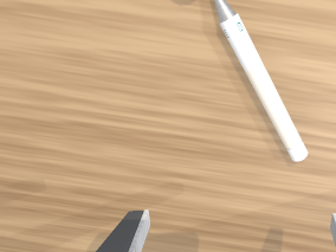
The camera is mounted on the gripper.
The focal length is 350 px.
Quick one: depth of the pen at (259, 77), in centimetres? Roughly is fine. About 18 cm
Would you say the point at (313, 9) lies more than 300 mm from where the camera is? No
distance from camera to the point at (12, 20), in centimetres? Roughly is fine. About 21 cm
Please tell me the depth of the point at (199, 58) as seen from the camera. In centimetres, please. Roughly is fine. About 19 cm
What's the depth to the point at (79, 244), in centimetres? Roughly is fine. About 28 cm
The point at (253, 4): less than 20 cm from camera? Yes
